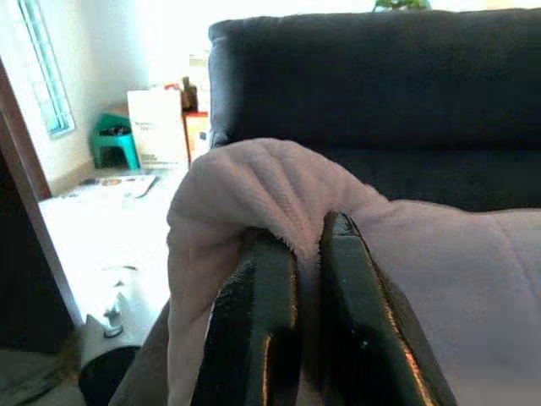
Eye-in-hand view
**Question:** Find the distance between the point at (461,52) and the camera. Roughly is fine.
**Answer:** 51 cm.

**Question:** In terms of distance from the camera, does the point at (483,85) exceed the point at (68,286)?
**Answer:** Nope.

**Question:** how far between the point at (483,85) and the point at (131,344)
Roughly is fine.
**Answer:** 91 cm.

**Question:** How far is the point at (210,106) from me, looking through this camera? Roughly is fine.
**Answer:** 62 cm.

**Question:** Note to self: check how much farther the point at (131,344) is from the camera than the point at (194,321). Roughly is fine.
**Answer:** 74 cm.

